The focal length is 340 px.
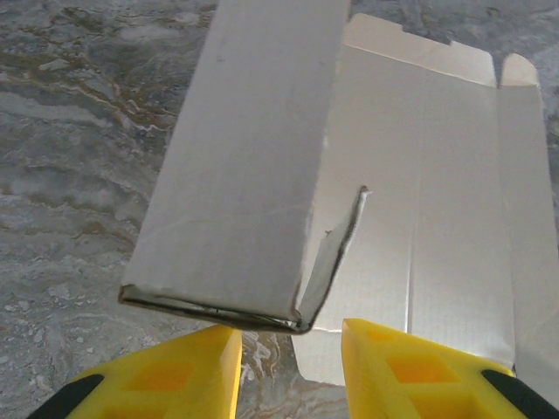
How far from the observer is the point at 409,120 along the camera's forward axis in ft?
0.782

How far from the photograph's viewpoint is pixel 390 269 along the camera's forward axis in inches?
7.78

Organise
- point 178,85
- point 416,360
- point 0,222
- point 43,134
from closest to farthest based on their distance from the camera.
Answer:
point 416,360, point 0,222, point 43,134, point 178,85

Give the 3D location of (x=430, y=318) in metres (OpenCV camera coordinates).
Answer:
(0.082, 0.060, 0.190)

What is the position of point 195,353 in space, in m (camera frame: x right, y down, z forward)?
(-0.019, 0.030, 0.071)

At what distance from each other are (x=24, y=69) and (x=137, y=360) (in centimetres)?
22.3

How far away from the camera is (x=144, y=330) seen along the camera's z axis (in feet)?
0.542

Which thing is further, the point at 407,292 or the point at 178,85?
the point at 178,85

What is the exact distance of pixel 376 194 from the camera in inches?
8.39

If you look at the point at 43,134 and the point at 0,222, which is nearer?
the point at 0,222

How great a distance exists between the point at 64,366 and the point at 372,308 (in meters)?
0.153

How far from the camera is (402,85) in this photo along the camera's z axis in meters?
0.248

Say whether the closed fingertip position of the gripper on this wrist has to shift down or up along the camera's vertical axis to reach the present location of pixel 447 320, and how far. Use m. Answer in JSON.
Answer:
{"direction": "down", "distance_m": 0.027}

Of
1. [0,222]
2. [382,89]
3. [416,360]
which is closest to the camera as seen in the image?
[416,360]

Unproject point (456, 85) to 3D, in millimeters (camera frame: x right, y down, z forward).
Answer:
(131, -94, 258)

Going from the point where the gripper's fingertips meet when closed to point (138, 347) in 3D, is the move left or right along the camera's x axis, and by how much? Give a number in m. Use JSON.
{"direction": "left", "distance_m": 0.071}

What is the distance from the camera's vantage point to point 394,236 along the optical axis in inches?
8.10

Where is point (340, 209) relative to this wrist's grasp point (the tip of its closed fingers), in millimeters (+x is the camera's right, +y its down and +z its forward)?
(32, -35, 112)

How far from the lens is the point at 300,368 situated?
170mm

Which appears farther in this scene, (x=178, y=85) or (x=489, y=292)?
(x=178, y=85)

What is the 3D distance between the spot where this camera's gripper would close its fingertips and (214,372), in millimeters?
31

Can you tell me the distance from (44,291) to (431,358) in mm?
175

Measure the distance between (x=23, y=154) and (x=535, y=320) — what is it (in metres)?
0.309

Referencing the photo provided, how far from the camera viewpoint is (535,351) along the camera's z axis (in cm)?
19.3

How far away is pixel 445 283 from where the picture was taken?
20.0 centimetres

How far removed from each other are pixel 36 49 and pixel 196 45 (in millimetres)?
99

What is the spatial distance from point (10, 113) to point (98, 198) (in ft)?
0.250
